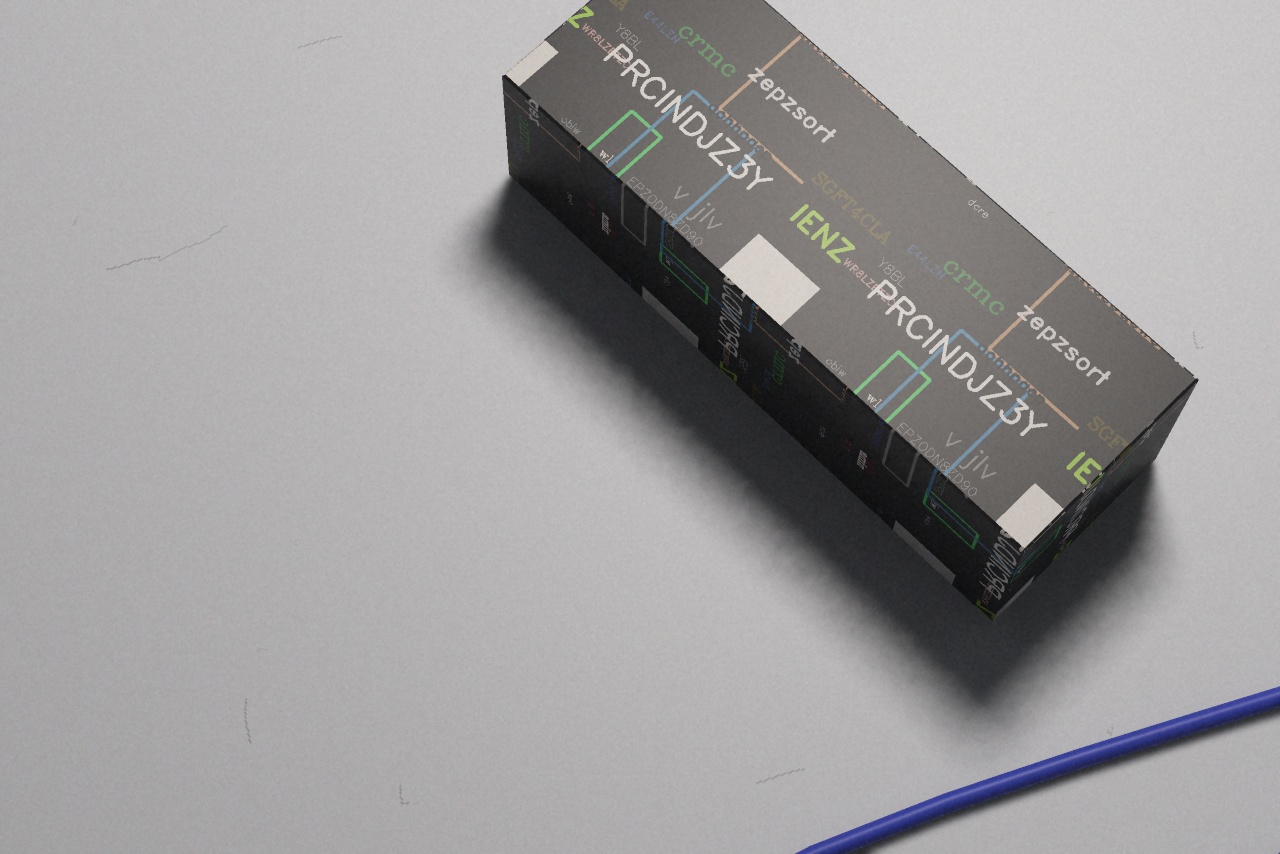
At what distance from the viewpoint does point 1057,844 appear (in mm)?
766

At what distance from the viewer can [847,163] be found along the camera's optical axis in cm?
77.1

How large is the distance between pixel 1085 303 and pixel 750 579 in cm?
12.8

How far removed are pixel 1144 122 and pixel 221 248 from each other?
0.292 meters

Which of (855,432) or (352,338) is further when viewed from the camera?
(352,338)

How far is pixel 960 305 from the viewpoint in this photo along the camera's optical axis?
0.755 meters

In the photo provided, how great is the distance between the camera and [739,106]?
2.548 ft

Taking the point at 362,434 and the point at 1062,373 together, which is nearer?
the point at 1062,373

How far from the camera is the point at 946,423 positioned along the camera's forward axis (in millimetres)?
742

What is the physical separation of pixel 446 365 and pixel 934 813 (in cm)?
19.9

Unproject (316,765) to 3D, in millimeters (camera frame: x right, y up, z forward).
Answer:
(-93, -97, 772)

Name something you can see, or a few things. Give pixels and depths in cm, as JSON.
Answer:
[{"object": "box", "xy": [844, 279], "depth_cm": 75.7}]

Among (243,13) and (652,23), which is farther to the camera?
(243,13)

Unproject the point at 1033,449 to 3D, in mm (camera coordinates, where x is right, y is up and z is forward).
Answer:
(108, -6, 740)

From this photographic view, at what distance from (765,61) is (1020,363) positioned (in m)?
0.117

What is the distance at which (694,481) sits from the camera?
2.639 feet

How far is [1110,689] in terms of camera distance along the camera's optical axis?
783 mm

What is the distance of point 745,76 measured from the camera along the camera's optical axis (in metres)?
0.780
